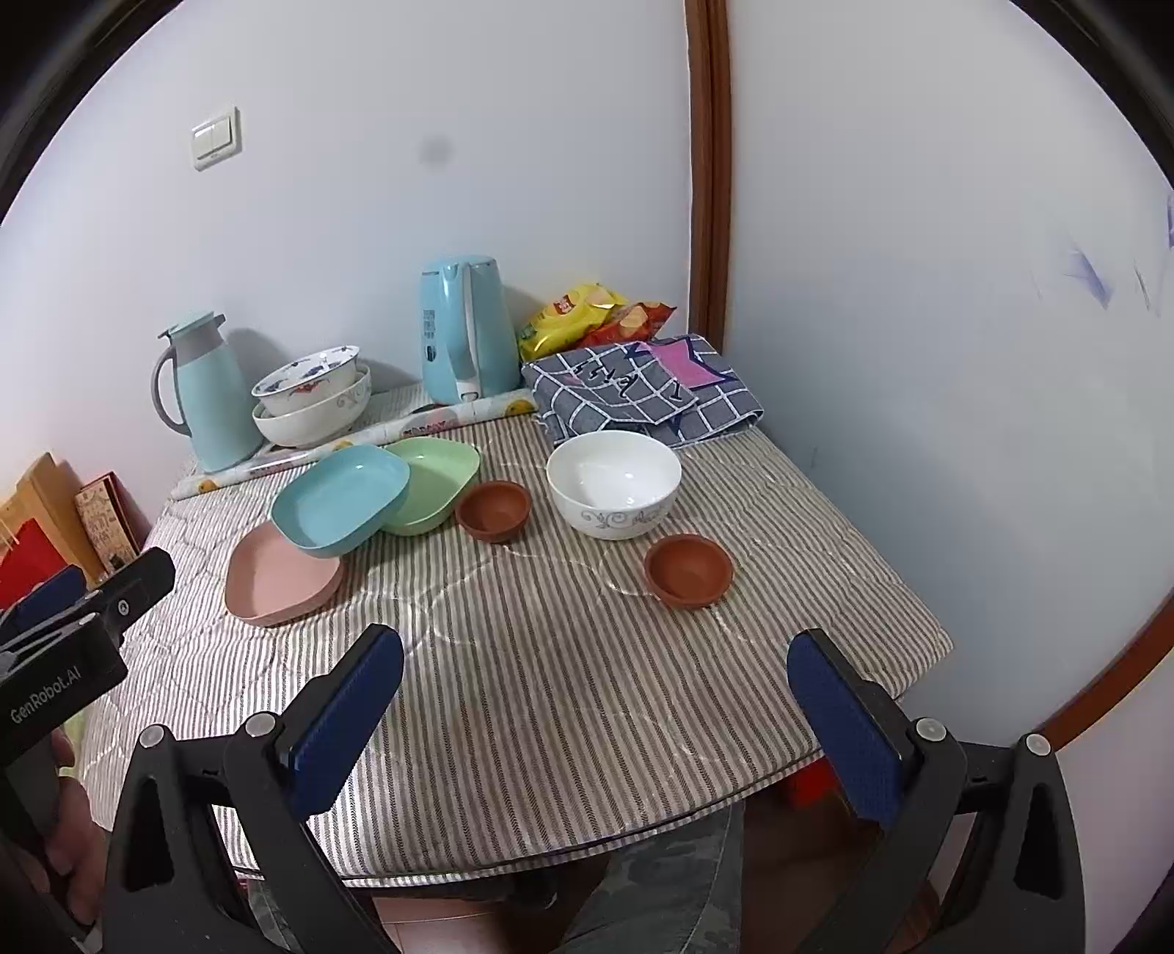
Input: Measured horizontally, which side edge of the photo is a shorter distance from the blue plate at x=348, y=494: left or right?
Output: left
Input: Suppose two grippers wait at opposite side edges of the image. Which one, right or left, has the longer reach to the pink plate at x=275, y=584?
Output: right
